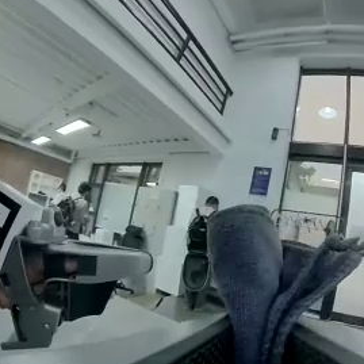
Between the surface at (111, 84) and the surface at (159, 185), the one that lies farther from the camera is the surface at (159, 185).
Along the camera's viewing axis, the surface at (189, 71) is 3.01 metres out.
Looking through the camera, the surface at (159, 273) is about 3.06 metres away.
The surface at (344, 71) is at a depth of 2.77 metres.
